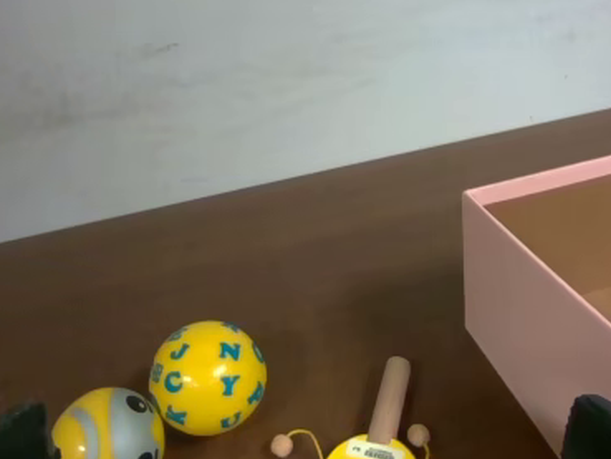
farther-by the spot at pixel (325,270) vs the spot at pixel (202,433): 15.9 centimeters
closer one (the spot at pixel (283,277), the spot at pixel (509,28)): the spot at pixel (283,277)
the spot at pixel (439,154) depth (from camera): 61.6 centimeters
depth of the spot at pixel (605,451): 8.2 centimeters
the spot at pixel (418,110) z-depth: 61.5 centimeters
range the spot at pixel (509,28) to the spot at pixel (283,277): 38.4 centimeters
